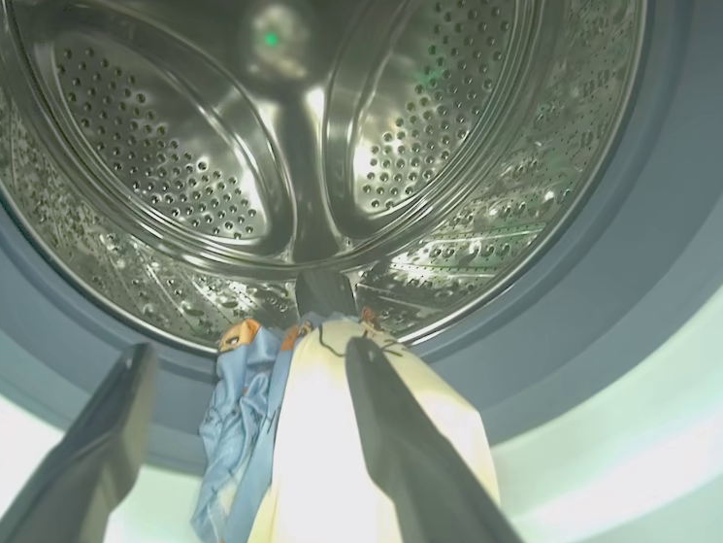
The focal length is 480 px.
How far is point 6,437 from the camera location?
189mm

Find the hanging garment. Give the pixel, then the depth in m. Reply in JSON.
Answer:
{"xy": [313, 454], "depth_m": 0.185}

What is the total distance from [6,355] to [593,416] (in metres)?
0.260

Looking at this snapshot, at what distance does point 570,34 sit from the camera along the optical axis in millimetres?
423

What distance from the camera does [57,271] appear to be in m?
0.215

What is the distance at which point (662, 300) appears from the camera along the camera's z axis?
0.682 feet

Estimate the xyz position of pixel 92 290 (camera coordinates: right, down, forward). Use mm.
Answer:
(-143, 11, 234)

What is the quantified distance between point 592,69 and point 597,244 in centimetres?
24.4

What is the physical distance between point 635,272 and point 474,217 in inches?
10.98

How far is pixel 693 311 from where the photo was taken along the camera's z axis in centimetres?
21.5

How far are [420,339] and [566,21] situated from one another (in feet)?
0.996

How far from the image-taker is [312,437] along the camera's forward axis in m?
0.185

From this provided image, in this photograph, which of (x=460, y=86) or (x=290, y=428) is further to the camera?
(x=460, y=86)

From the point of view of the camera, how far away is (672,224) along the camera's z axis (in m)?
0.201

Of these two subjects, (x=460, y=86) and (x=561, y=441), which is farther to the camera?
(x=460, y=86)

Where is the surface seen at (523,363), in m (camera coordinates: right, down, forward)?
(0.072, 0.042, 0.236)

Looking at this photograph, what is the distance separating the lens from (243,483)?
0.187 m

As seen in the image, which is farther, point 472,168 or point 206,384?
point 472,168
